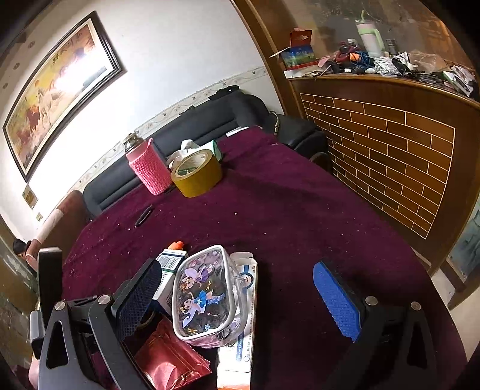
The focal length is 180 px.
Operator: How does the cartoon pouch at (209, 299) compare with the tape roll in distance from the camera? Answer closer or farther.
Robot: Closer
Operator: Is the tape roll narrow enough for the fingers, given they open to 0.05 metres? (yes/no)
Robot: No
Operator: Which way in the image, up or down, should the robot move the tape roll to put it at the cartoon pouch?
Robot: Down
